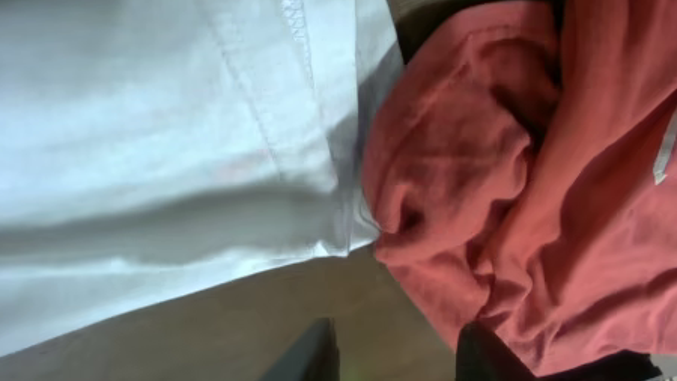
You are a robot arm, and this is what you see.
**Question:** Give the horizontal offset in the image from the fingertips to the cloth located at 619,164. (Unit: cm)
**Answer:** Right 8.7 centimetres.

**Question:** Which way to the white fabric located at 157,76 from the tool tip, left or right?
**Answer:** Left.

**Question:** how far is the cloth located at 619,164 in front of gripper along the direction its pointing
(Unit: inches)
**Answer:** Around 4.0 inches.

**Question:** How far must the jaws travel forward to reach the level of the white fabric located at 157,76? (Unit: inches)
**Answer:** Around 2.2 inches.

